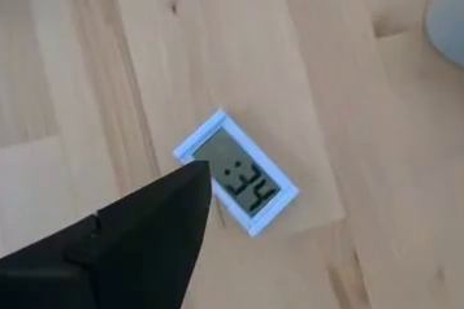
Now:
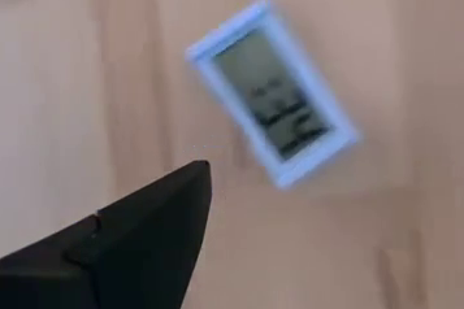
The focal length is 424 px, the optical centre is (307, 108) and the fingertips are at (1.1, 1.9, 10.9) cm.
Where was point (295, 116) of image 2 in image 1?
[254, 184]
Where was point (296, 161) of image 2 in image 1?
[261, 215]
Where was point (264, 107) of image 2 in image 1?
[232, 181]
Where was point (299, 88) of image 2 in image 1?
[254, 165]
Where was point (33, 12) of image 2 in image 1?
[62, 141]
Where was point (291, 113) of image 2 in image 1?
[251, 183]
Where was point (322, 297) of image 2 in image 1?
out of view
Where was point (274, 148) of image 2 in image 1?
[244, 208]
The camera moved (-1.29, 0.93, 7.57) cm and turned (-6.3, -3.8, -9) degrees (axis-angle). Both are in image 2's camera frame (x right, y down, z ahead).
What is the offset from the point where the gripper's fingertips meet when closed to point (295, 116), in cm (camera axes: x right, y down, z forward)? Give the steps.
Match in image 1: (254, 184)
Lens distortion: small
Without the rotation = (254, 184) rotated by (6.3, 3.8, 9) degrees = (275, 130)
Disparity in x = 275 − 295 = -20 px
Pixels from centre = 275 − 307 = -32 px
Depth = (focal length × move right − pixels from centre × move ahead) / disparity = (424 × (-1.29) − (-32) × 7.57) / (-20) = (-546.96 − (-242.24)) / (-20) = -304.72 / (-20) = 15.2 cm
Right of the camera = (x − centre x) × depth / focal length = (295 − 307) × 15.2 / 424 = -0.4 cm
Down from the camera = (y − centre y) × depth / focal length = (116 − 108) × 15.2 / 424 = 0.3 cm
Offset = (right, down, depth) − fingertips = (-0.4, 0.3, 15.2) − (1.1, 1.9, 10.9) = (-1.5, -1.6, 4.3) cm
Would the fingertips close on that exact spot? no
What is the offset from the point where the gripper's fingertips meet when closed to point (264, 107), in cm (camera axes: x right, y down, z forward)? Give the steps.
Match in image 1: (232, 181)
Lens distortion: small, but there's too little parallax to triangulate reliably
Depth by eye ≈ 15.7 cm
Right of the camera = (x − centre x) × depth / focal length = (264 − 307) × 15.7 / 424 = -1.6 cm
Down from the camera = (y − centre y) × depth / focal length = (107 − 108) × 15.7 / 424 = 0.0 cm
Offset = (right, down, depth) − fingertips = (-1.6, 0.0, 15.7) − (1.1, 1.9, 10.9) = (-2.7, -1.9, 4.8) cm
Would the fingertips close on that exact spot? no
